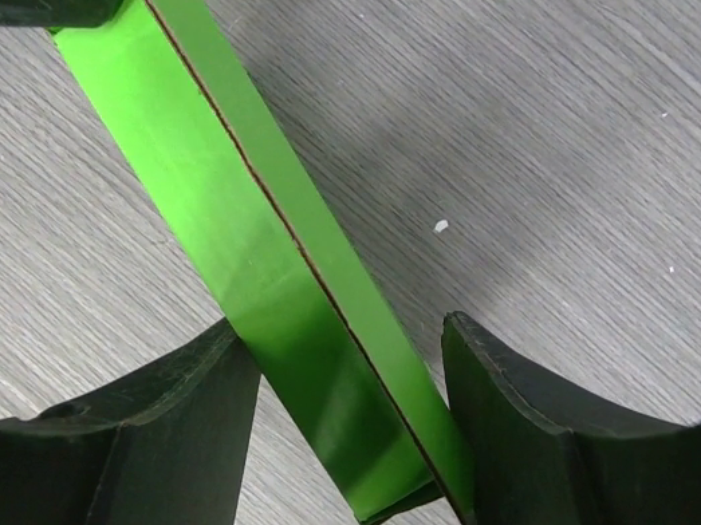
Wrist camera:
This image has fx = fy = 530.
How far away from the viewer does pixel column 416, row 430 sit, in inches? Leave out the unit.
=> 3.9
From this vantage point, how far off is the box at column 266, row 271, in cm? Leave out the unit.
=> 10.8
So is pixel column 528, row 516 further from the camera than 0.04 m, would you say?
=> yes
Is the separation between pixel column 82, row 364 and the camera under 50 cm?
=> yes
